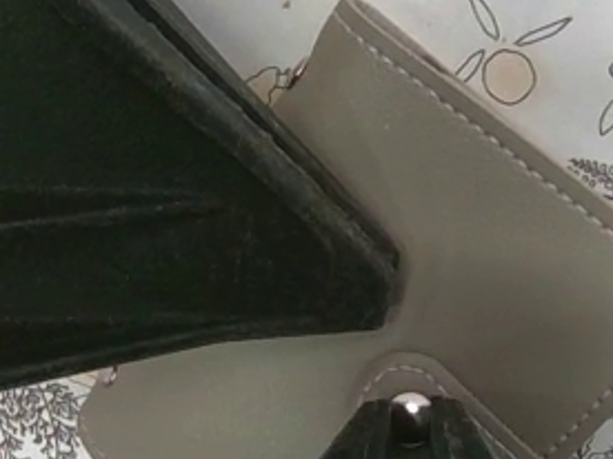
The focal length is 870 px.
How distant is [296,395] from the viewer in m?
0.166

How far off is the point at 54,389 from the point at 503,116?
120 mm

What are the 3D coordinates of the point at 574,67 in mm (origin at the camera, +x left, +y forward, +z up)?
(-45, 145, 27)

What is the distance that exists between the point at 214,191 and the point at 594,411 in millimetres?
74

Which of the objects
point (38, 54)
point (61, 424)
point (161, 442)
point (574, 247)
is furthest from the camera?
point (61, 424)

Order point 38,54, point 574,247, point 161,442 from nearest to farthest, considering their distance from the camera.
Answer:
point 38,54 < point 574,247 < point 161,442

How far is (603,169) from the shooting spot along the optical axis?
0.483 feet

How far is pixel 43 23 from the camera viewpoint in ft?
0.368

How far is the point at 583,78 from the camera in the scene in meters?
0.145

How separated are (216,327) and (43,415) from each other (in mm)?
89

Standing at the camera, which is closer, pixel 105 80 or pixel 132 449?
pixel 105 80

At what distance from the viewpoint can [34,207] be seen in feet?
0.394

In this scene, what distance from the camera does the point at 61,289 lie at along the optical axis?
0.131m

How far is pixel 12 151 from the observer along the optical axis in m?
0.120

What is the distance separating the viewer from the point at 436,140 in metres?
0.145

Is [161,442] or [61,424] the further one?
[61,424]

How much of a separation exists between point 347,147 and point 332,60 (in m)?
0.015

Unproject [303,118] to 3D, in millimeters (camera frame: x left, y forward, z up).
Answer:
(0, 153, 19)

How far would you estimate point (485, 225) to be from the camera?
0.145 m

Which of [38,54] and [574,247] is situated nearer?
[38,54]

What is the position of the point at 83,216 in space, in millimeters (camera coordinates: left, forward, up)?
(29, 121, 2)

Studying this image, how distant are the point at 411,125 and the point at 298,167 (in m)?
0.024
